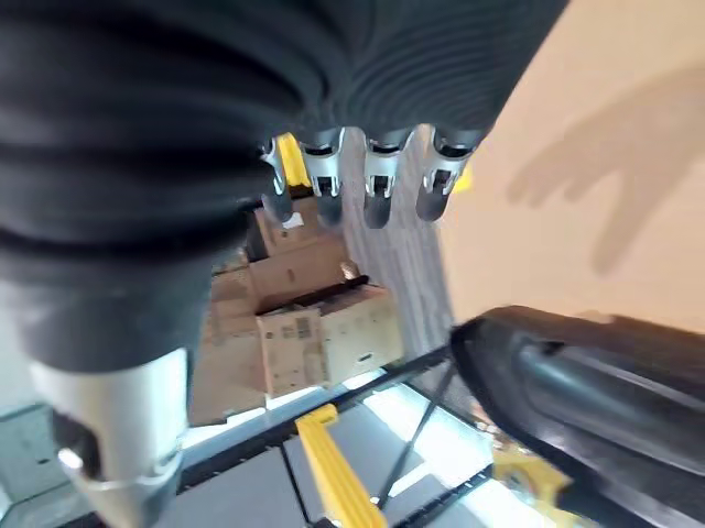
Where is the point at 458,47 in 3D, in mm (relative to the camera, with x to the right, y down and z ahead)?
(25, -47, 71)

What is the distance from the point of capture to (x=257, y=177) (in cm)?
6.7

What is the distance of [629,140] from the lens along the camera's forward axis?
255mm

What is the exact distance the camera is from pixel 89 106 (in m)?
0.04

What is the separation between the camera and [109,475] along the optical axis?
79mm

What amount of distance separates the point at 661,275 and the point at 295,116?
31.5cm

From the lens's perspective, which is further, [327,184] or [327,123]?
[327,184]

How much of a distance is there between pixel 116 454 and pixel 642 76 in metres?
0.35

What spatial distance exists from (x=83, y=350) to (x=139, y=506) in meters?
0.05

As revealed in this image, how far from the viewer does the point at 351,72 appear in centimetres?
7.0

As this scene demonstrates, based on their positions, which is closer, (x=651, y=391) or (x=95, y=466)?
(x=95, y=466)

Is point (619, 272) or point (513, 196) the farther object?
point (513, 196)

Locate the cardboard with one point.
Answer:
(595, 143)

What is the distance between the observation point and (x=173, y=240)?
57 mm

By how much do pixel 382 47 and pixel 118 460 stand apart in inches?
4.06

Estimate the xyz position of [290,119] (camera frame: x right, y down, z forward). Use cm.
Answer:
(-0.9, -3.2, 6.8)

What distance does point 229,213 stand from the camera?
6.4 centimetres

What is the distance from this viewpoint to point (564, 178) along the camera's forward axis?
311mm
